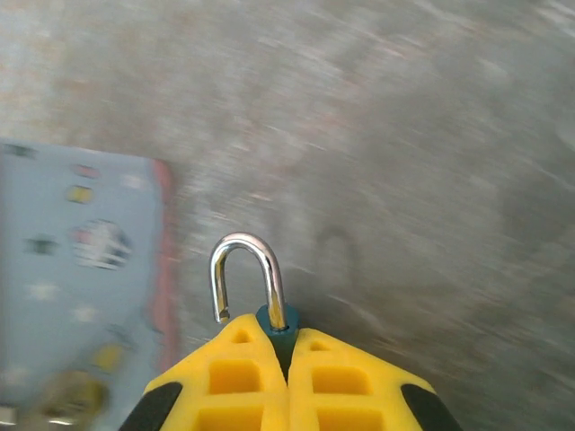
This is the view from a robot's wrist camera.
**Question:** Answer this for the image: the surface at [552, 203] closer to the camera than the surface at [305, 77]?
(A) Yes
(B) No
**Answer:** A

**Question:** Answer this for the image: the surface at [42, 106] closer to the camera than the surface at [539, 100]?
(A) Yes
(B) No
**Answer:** B

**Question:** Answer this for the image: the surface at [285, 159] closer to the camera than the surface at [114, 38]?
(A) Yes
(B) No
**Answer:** A

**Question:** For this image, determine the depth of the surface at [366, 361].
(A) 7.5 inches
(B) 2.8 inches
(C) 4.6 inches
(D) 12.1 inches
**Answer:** B

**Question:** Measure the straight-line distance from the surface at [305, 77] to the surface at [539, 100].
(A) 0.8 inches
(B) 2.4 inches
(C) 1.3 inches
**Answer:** B

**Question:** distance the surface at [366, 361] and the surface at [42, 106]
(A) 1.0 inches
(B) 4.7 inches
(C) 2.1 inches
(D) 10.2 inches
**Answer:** D

